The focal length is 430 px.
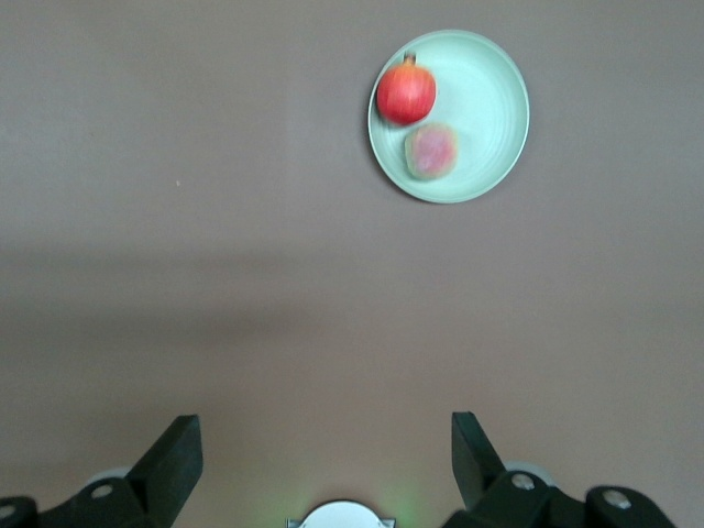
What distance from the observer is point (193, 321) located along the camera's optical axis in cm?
64.2

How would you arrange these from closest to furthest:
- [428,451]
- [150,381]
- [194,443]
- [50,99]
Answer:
[194,443] → [50,99] → [150,381] → [428,451]

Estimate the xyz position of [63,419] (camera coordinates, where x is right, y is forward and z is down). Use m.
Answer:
(-0.456, 0.660, 0.241)

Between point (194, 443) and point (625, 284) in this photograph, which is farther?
point (625, 284)

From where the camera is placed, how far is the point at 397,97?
55.3 cm

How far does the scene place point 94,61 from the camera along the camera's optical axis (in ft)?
1.86

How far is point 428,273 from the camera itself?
2.130 ft

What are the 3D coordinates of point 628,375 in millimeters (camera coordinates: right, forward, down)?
(455, 701, 183)

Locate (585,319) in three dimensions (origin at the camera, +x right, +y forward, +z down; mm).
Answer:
(370, 677, 86)

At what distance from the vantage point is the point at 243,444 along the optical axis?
26.95 inches

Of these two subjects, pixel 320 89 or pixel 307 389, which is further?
pixel 307 389

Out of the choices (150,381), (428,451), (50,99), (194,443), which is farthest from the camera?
(428,451)

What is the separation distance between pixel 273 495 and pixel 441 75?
0.71 metres

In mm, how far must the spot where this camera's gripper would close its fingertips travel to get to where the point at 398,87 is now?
488

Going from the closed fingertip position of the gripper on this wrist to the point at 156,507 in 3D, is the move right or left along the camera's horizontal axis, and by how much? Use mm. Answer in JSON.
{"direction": "left", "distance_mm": 44}

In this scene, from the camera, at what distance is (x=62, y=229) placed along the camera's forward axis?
60.5 cm

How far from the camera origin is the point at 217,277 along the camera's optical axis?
0.63 metres

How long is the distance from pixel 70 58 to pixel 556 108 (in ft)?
2.22

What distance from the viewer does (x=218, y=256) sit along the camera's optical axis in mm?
626

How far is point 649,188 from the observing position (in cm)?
64.4

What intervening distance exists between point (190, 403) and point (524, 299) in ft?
1.80

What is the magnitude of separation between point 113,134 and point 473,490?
642mm

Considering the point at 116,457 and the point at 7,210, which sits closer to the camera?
the point at 7,210

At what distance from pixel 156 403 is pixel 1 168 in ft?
1.31

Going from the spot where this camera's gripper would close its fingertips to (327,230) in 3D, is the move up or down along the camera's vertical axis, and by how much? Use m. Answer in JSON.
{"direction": "up", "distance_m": 0.112}

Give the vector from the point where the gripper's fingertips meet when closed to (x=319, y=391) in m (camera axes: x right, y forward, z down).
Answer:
(-0.045, 0.511, 0.139)

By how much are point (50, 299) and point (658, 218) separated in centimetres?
92.9
